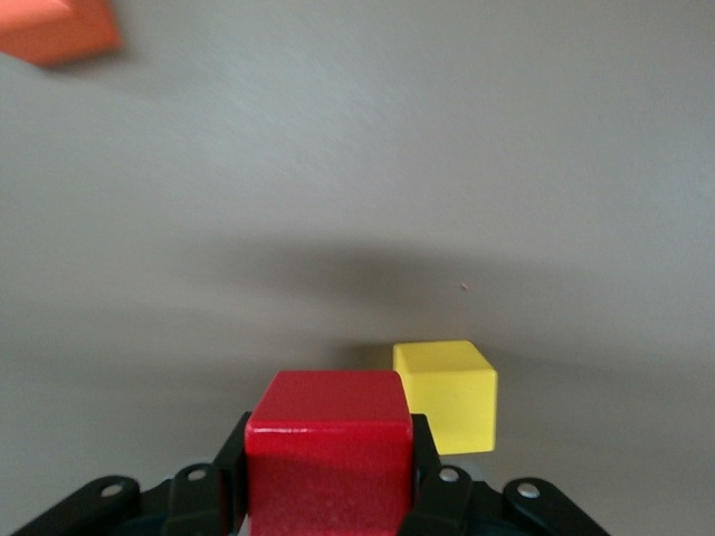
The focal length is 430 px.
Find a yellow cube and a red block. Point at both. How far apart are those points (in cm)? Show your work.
Yellow cube: pixel (448, 379), depth ≈ 22.2 cm
Red block: pixel (329, 432), depth ≈ 12.8 cm
Difference across the image ≈ 5.5 cm
Depth difference = 22.2 − 12.8 = 9.4 cm
Total distance = √(difference across the image² + depth difference²) = √(5.5² + 9.4²) = 10.9 cm
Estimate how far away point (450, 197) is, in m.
0.252
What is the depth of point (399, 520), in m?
0.129
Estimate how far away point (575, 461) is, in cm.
30.0
